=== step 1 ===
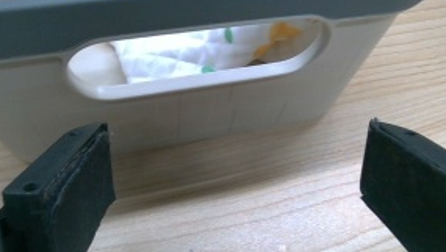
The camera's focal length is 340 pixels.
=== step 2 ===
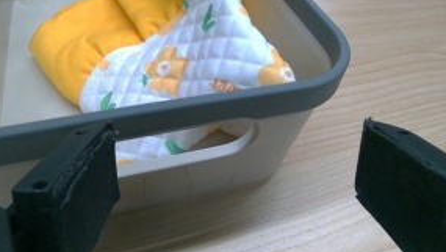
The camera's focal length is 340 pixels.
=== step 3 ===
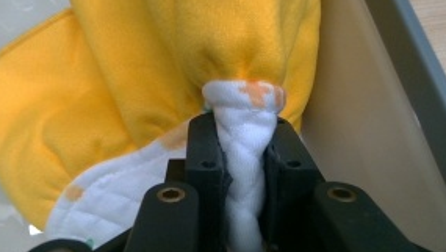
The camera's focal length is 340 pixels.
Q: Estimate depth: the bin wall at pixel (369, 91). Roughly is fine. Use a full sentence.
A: In this image, the depth of the bin wall at pixel (369, 91) is roughly 0.12 metres.
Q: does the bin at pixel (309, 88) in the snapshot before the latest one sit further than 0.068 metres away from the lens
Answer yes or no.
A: Yes
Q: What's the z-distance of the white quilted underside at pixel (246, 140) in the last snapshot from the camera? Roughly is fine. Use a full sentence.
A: The white quilted underside at pixel (246, 140) in the last snapshot is at a depth of 0.08 metres.
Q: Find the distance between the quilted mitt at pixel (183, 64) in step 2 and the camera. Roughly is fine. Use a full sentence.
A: The distance between the lens and the quilted mitt at pixel (183, 64) in step 2 is 0.19 metres.
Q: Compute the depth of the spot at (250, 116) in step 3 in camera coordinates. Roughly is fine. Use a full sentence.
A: The range from the camera to the spot at (250, 116) in step 3 is 0.08 metres.
